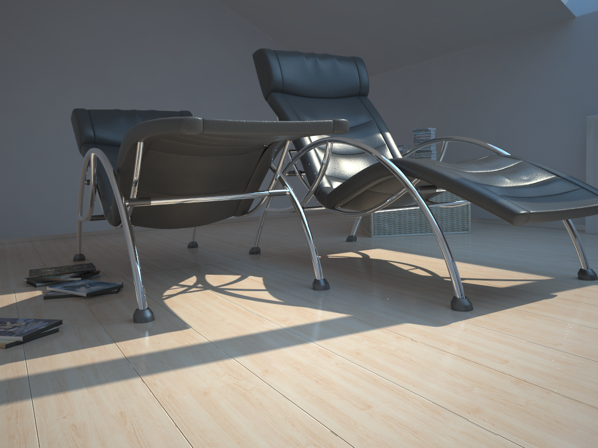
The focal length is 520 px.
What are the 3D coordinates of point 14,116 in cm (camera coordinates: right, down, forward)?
(-245, -93, 446)

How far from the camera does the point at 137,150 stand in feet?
6.42

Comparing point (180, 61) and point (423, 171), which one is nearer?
point (423, 171)

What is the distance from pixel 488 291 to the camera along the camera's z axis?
2.07 meters

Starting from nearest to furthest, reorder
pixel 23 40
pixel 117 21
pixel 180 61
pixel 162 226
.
pixel 162 226 → pixel 23 40 → pixel 117 21 → pixel 180 61

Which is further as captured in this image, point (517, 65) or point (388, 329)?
point (517, 65)

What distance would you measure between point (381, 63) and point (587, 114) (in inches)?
86.3

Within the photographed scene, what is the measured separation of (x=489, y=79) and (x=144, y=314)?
3.58m

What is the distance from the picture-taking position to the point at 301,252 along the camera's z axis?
327cm

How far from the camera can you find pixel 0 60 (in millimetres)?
4381

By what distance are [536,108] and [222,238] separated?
2629 mm

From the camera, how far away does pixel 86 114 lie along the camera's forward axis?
10.2ft

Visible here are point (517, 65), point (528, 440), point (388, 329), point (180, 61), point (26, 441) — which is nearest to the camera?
point (528, 440)

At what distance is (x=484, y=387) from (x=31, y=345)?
135 cm

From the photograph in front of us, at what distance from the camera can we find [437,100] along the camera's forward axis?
4.81m

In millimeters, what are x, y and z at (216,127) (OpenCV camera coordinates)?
(-254, -299, 1604)

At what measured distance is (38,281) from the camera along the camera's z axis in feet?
8.62

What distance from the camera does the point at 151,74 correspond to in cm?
501

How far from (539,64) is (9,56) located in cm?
431

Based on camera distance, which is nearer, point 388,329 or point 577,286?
point 388,329

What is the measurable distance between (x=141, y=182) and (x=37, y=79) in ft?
9.78

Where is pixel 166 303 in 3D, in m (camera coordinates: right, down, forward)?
(-0.54, 0.32, 2.12)

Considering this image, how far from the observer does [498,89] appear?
166 inches
